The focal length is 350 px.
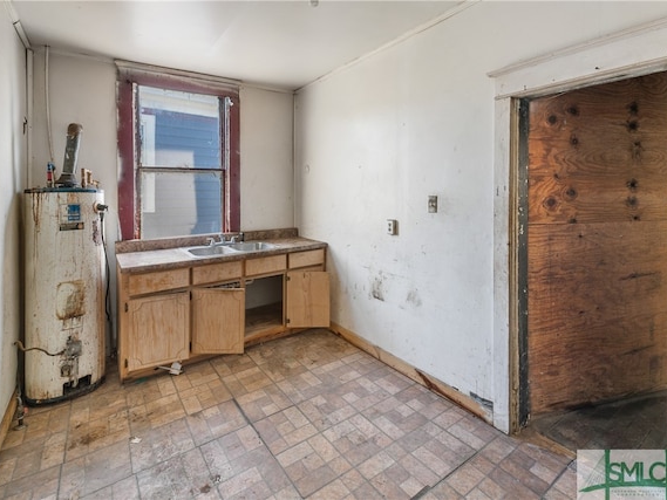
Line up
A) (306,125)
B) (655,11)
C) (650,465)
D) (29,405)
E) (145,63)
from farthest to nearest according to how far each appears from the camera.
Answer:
(306,125) → (145,63) → (29,405) → (650,465) → (655,11)

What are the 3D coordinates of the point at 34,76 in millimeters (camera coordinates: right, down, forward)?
(-2237, -1297, 2566)

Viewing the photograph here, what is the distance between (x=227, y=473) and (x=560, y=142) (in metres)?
2.52

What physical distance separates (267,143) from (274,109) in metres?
0.37

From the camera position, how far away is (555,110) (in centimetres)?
203

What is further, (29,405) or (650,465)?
(29,405)

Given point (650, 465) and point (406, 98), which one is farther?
point (406, 98)

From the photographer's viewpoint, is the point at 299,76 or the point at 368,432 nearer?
the point at 368,432

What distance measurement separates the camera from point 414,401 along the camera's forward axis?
7.76 ft

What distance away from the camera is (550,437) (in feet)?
6.64

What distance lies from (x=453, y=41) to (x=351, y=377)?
237cm

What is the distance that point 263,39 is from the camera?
254 cm

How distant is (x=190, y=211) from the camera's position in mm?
3395

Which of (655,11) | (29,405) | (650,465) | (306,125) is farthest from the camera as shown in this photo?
(306,125)

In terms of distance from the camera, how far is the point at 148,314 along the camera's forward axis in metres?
2.51

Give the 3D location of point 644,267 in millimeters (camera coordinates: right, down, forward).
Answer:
(2028, 115, 2379)

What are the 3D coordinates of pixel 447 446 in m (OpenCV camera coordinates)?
(0.62, 1.07, 1.94)

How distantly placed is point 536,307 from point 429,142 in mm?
1221

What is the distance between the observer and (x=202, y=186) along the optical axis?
3.44m

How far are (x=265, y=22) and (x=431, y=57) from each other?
1.11m

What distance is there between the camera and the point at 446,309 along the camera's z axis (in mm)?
2368

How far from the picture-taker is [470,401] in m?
2.23

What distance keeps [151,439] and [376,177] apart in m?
2.34
